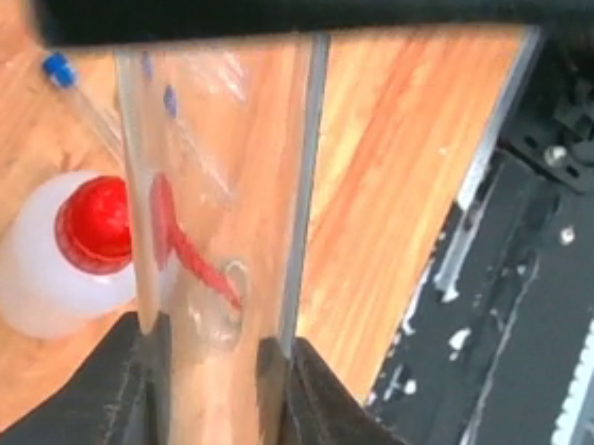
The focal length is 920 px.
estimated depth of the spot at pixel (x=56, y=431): 9.5 cm.
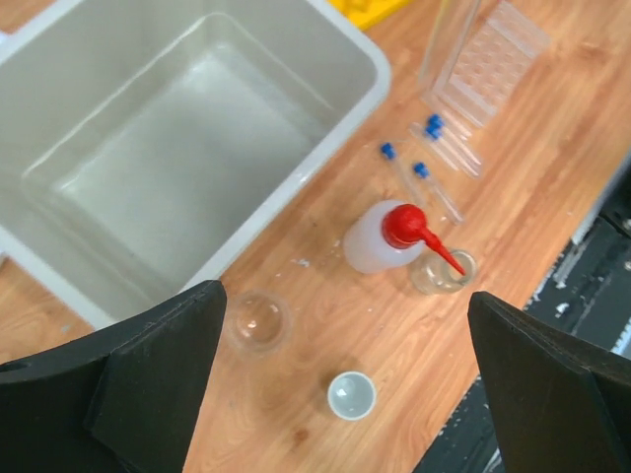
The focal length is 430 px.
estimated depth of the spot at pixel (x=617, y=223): 49.2 cm.
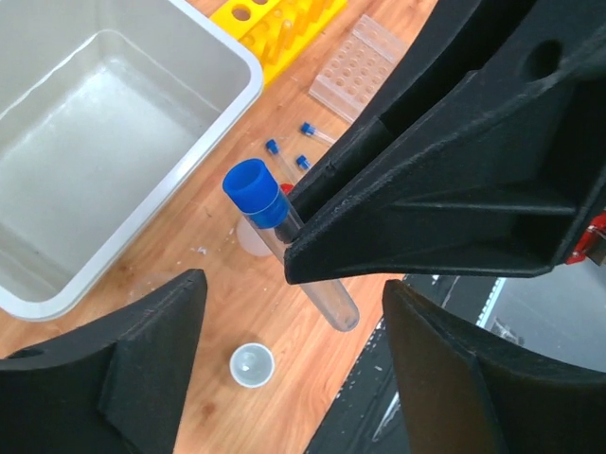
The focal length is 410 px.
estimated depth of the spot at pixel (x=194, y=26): 37.5 cm.
